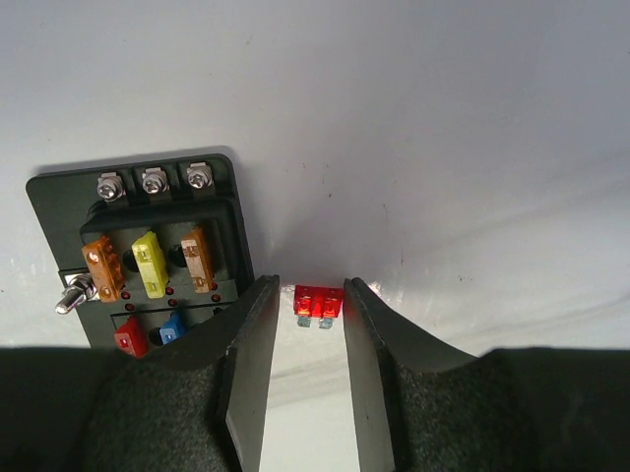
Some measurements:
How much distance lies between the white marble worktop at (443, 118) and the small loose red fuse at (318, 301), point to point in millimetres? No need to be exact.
77 mm
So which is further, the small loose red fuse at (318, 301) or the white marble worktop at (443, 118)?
the small loose red fuse
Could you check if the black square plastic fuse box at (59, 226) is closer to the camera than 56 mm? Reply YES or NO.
NO
